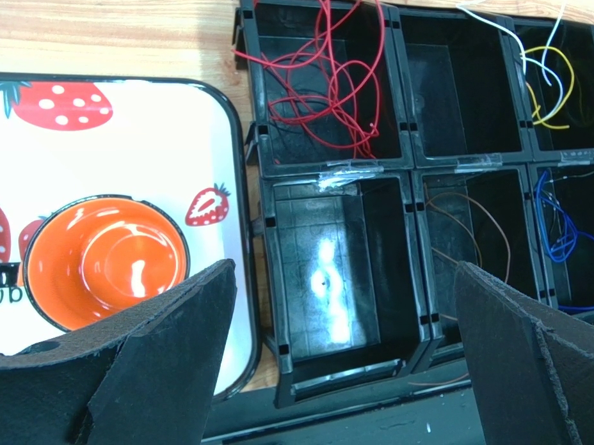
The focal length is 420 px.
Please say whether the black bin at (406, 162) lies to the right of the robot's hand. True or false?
true
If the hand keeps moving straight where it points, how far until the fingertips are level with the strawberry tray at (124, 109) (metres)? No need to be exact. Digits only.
0.20
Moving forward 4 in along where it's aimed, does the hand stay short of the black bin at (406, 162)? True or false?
true
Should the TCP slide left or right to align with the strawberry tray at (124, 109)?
left
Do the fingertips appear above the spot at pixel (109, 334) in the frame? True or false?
true
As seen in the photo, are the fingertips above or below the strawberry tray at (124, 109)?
below
